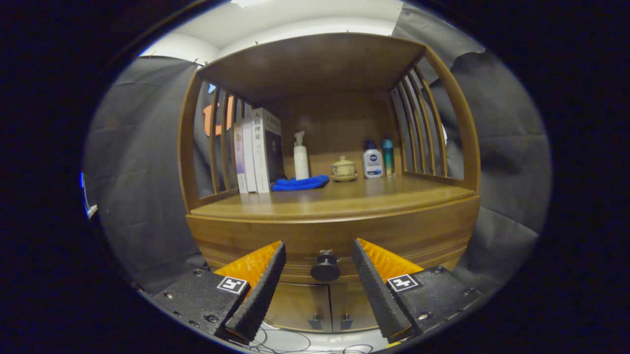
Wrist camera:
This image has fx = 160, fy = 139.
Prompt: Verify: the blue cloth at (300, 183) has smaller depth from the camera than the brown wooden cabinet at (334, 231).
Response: No

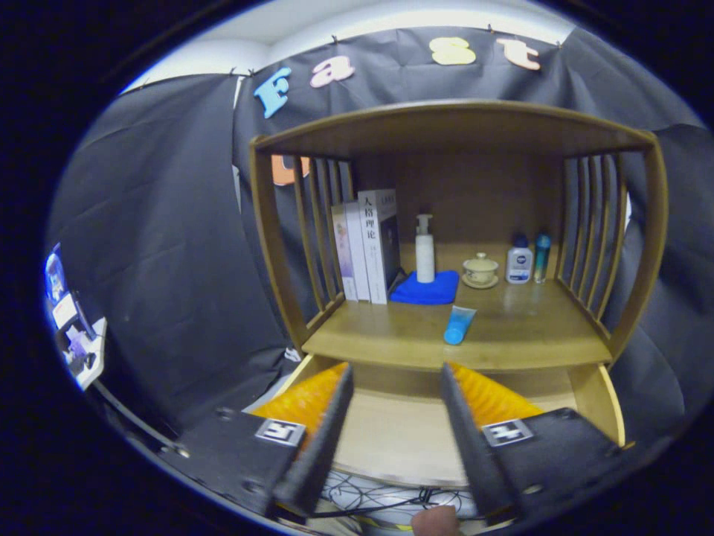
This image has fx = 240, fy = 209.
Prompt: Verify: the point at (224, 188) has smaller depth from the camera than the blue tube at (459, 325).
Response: No

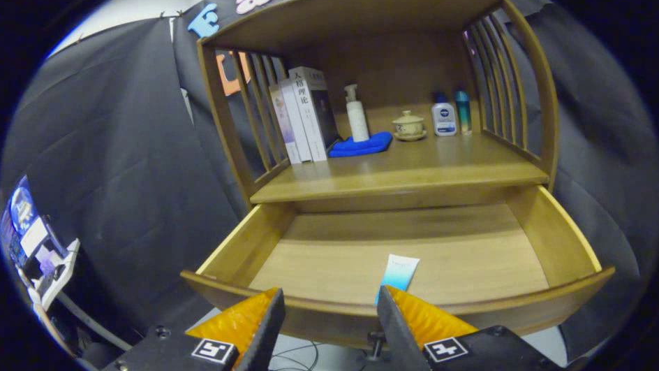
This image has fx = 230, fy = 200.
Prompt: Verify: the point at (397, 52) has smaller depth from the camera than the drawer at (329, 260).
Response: No

